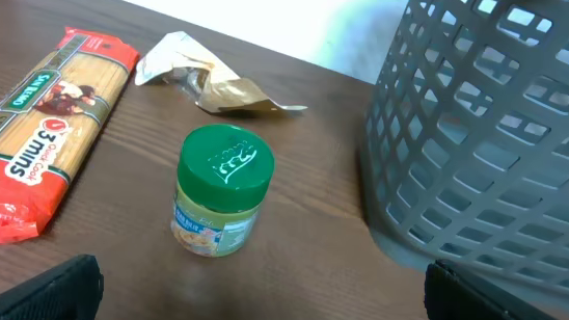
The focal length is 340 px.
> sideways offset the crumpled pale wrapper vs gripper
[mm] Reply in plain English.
The left/right gap between the gripper fingers and the crumpled pale wrapper measures 72 mm to the left.
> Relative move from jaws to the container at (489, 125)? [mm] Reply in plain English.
The three-part move needed to put the fingertips on the container is 137 mm to the right, 1 mm up and 119 mm forward.
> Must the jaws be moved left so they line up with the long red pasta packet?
yes
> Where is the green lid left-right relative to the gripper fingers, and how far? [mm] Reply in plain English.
To be in line with the green lid, the fingertips should slide 23 mm to the left.
